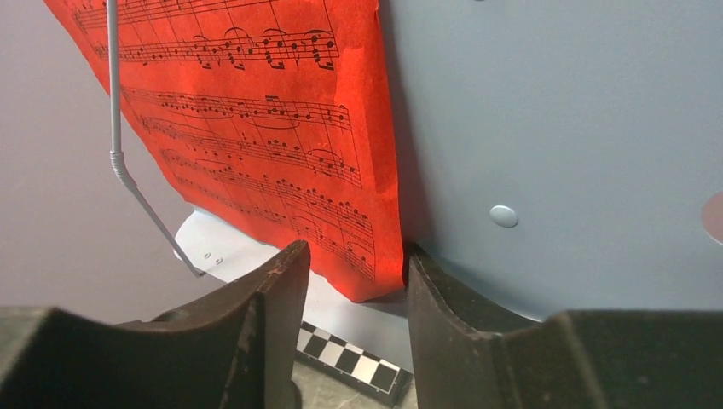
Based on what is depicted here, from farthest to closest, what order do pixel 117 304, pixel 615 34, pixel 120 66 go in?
pixel 117 304 > pixel 120 66 > pixel 615 34

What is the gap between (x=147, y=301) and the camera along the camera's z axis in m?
0.589

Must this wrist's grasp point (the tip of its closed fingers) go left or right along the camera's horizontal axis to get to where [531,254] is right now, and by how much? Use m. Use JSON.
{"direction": "right", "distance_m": 0.052}

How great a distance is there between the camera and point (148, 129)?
21.8 centimetres

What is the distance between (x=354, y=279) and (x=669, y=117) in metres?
0.121

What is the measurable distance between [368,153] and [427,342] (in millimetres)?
55

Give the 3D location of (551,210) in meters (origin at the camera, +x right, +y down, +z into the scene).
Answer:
(0.046, 0.002, 0.093)

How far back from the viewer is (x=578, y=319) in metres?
0.033

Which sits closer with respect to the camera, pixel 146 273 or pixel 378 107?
pixel 378 107

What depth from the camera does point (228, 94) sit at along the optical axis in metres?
0.138

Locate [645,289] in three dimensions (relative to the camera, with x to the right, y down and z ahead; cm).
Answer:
(6.8, 2.1, 9.0)

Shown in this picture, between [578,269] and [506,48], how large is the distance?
2.41 inches

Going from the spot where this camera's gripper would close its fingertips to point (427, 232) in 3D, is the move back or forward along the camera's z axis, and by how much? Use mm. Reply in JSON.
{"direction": "back", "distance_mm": 24}

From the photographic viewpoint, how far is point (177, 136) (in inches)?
7.66

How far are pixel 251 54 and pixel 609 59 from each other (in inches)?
3.87

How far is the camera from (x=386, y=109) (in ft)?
0.335

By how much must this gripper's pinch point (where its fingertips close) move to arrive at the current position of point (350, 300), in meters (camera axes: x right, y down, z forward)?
(-0.002, 0.026, 0.021)

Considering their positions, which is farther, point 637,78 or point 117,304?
point 117,304

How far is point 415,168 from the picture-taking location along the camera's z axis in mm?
111

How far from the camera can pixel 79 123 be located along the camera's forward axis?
50.0 centimetres

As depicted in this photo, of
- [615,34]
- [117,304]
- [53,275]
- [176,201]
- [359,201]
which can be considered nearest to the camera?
[615,34]

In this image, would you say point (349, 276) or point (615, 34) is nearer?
point (615, 34)

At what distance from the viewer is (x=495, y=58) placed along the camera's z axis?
7.8cm

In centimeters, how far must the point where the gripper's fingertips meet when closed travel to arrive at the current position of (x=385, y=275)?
1.7

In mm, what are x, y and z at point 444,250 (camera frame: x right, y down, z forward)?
(26, 16, 126)

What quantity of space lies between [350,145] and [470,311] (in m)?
0.061

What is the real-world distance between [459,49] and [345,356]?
616 millimetres
